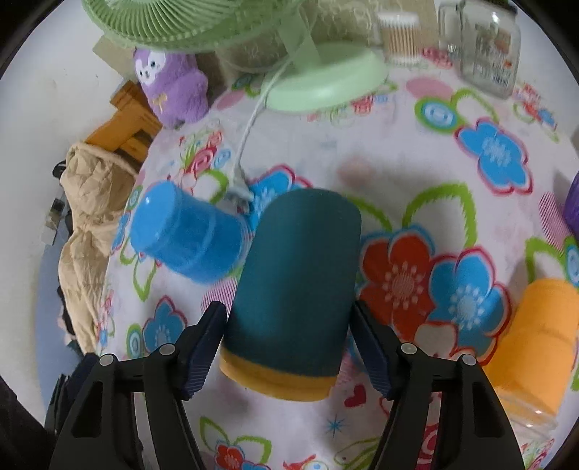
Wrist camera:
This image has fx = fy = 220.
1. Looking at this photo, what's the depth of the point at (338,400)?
About 4.7 in from the camera.
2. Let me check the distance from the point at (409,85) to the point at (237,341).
I'd say 11.3 in.
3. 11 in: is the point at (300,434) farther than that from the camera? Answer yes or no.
No
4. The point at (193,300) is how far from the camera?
That's 7.6 in.
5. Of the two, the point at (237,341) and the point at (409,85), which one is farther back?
That's the point at (409,85).
